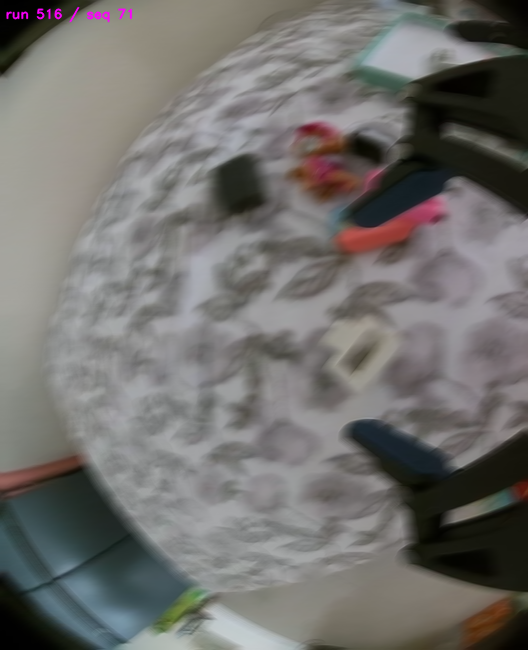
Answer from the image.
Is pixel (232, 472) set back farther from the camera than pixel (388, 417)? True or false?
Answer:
true
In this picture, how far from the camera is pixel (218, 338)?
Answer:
23.8 cm
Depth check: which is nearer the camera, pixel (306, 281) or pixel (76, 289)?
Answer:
pixel (306, 281)
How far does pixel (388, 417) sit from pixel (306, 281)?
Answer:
13.5 cm
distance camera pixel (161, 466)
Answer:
28.2 cm
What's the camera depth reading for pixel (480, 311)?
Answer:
15.6 cm
